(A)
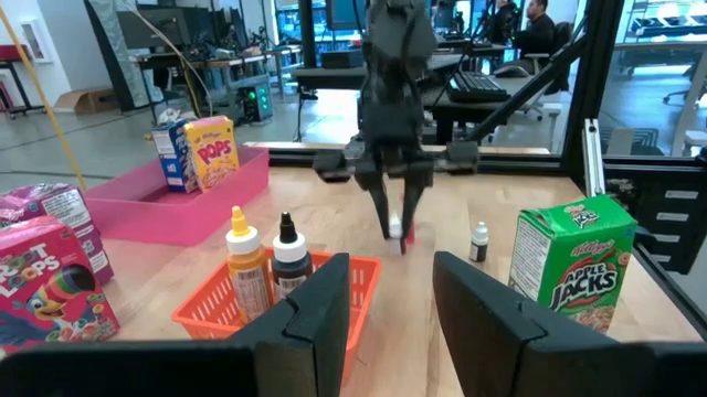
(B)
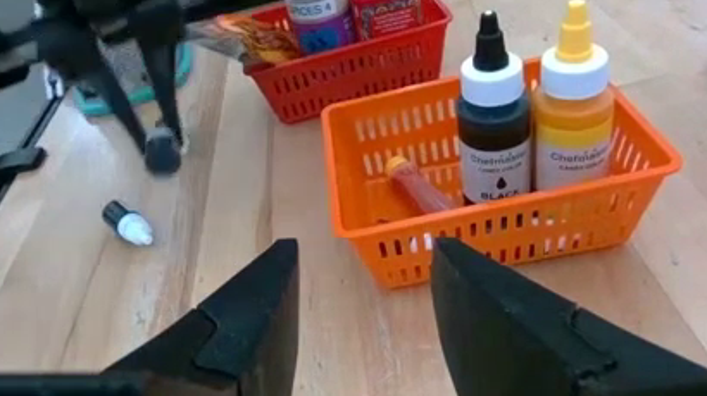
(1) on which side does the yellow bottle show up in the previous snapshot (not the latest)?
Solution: Left.
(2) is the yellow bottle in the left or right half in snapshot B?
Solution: Right.
